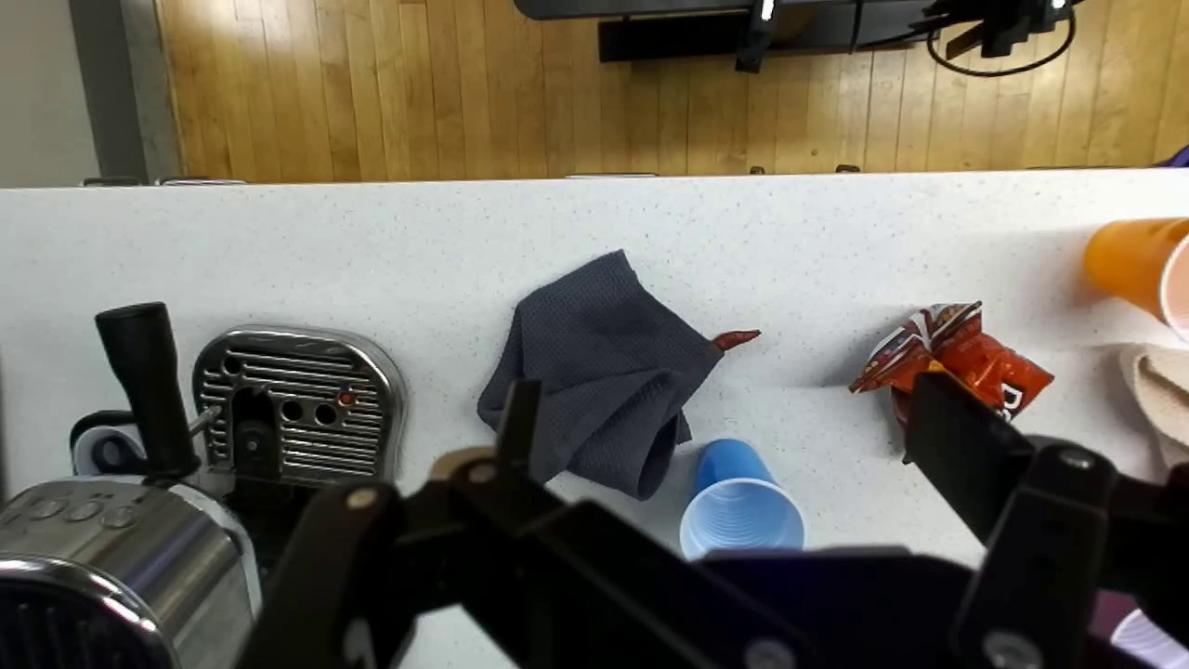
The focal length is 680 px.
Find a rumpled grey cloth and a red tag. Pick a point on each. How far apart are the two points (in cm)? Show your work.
Rumpled grey cloth: pixel (608, 345), depth ≈ 57.2 cm
Red tag: pixel (737, 341), depth ≈ 57.1 cm
Difference in the image plane ≈ 10.8 cm
Depth difference = 57.2 - 57.1 = 0.1 cm
Distance = √(difference in the image plane² + depth difference²) = √(10.8² + 0.1²) = 10.8 cm
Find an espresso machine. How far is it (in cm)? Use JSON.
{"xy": [187, 530], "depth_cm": 38.4}
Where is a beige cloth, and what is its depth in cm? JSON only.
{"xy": [1161, 390], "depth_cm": 53.2}
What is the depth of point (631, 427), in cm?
55.7
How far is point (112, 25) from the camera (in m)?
1.399
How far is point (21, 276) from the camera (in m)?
0.638
